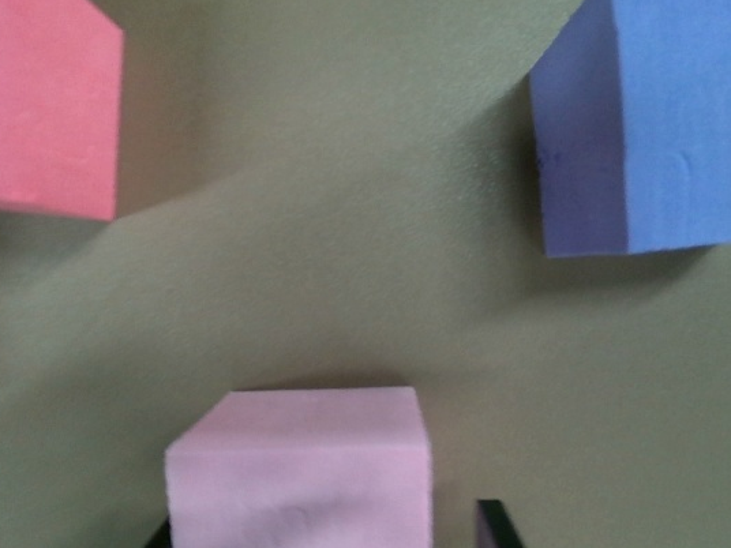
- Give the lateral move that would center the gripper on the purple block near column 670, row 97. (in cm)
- right by 7 cm
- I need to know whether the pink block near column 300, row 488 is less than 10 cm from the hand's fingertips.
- yes
